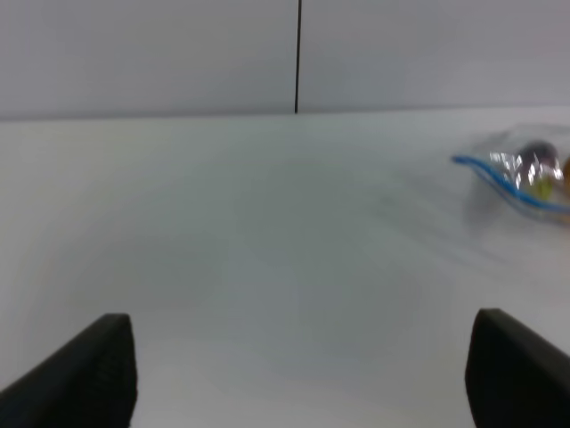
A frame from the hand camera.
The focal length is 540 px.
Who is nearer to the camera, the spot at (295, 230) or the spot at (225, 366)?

the spot at (225, 366)

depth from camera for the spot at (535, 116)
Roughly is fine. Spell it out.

seven hundred twenty-five millimetres

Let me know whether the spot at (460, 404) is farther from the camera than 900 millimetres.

no

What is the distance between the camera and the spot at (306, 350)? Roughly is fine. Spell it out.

four hundred sixty-eight millimetres

